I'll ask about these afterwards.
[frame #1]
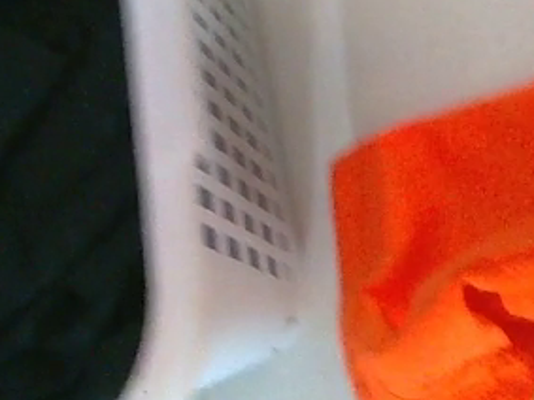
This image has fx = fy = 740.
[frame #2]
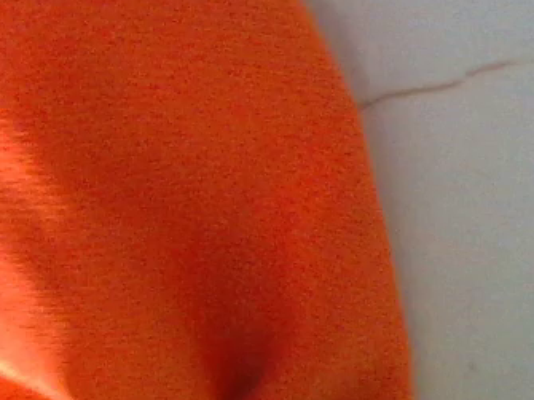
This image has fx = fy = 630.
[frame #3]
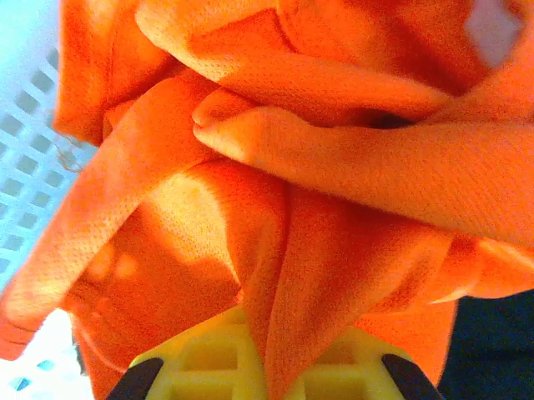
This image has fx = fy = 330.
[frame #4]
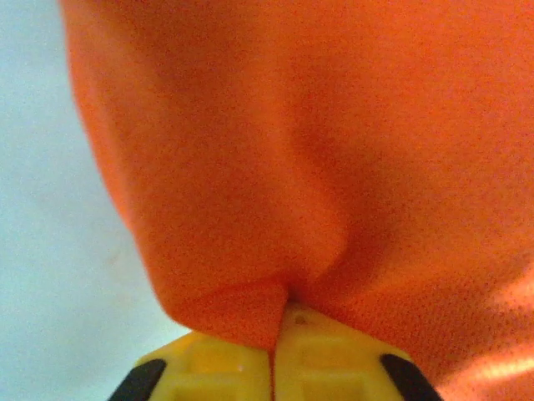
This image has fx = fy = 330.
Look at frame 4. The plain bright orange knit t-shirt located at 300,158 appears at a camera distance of 82 mm.
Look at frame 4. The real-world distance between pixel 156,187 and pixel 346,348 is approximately 55 mm.
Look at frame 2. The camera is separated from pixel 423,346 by 90 mm.
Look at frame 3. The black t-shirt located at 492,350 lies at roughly 150 mm from the camera.
